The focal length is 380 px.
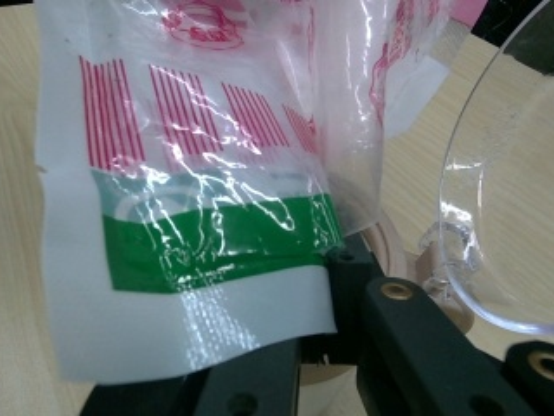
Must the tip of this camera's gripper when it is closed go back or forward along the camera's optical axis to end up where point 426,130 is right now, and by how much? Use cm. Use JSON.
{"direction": "forward", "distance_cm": 22.3}

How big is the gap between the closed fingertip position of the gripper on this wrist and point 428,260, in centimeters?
3.9

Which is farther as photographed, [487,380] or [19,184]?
[19,184]

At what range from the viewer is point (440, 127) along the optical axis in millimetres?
342

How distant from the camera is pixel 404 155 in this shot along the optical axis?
30.9cm

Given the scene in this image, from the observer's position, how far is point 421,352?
0.185 feet

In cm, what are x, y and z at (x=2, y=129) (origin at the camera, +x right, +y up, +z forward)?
(-20.6, 5.9, 28.1)

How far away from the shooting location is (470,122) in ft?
0.375

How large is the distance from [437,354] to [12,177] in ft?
0.928

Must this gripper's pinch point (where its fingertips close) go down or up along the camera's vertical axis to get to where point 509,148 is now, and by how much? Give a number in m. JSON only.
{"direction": "up", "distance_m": 0.025}

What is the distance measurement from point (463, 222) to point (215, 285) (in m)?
0.085

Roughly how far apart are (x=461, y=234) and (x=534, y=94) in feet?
0.149

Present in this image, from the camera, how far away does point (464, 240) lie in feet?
0.376

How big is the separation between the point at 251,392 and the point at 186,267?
24mm

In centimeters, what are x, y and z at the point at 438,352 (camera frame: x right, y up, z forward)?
(2.4, -2.2, 5.6)

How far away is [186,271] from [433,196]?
0.252 m

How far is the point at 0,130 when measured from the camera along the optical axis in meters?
0.279

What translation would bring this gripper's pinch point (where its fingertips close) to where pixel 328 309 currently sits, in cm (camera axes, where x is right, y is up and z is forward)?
(0.1, -1.4, -3.7)

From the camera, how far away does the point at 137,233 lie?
0.219ft

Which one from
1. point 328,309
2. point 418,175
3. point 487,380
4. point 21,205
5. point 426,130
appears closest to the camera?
point 487,380

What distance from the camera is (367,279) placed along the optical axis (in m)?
0.079

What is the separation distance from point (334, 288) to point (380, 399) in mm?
22

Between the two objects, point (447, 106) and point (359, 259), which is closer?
point (359, 259)

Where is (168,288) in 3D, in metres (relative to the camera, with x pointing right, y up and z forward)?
(-0.019, -0.014, 0.065)

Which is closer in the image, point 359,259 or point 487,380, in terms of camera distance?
point 487,380

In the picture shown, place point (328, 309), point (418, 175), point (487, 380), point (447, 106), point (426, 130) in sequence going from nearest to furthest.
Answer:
point (487, 380), point (328, 309), point (418, 175), point (426, 130), point (447, 106)

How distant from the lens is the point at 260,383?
2.15 inches
